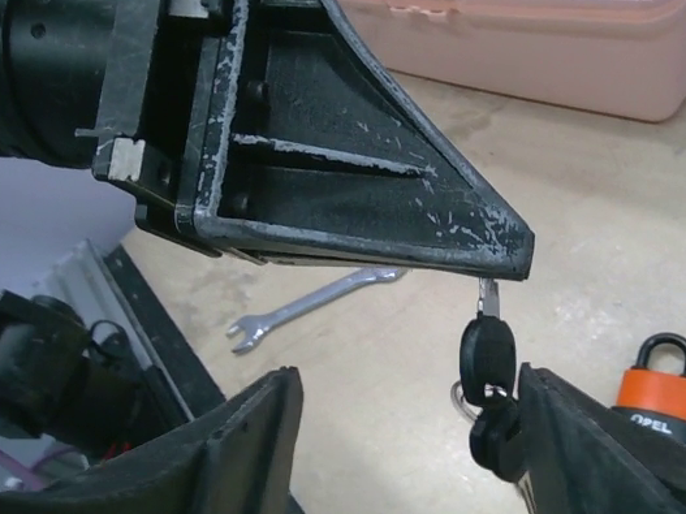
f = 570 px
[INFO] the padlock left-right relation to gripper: Right
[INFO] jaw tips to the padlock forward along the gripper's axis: 0.08 m
